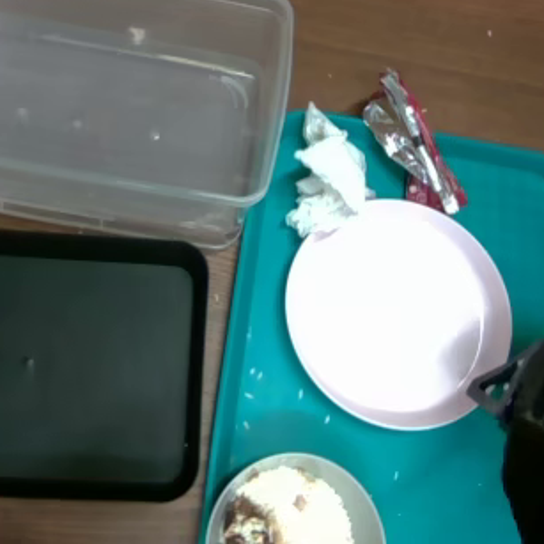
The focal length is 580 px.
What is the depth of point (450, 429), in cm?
45.2
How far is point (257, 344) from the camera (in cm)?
46.0
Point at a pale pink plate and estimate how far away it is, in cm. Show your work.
Position in the image: (397, 302)
Opposite edges: (346, 224), (458, 419)
Apparent span = √((458 − 346)² + (419 − 224)²) = 225 px
Real span ≈ 17.7 cm
Depth = focal length × real span ÷ apparent span = 580 × 17.7 ÷ 225 = 45.6 cm
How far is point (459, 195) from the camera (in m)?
0.496
